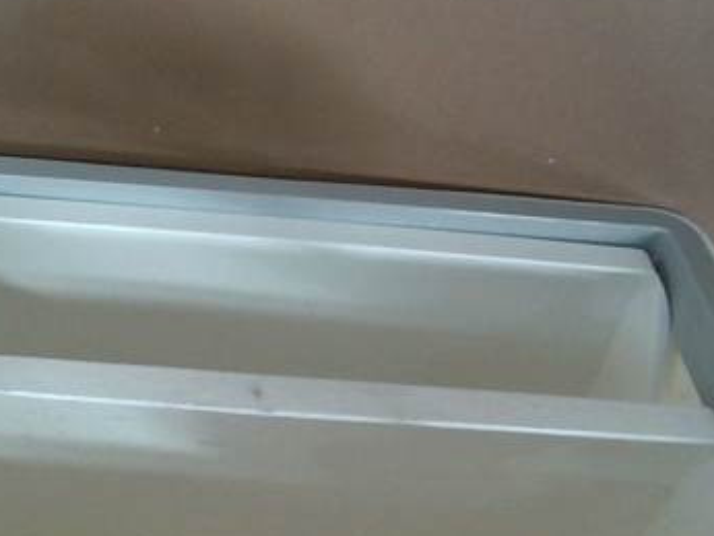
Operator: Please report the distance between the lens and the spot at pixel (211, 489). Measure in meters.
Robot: about 0.210 m
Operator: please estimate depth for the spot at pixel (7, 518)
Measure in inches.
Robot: about 8.7 in
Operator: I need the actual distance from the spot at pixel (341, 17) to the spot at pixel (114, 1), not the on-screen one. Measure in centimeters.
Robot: about 6.5 cm
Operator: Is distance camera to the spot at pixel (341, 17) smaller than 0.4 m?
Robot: yes
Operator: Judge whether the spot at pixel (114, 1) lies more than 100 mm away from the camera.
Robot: yes
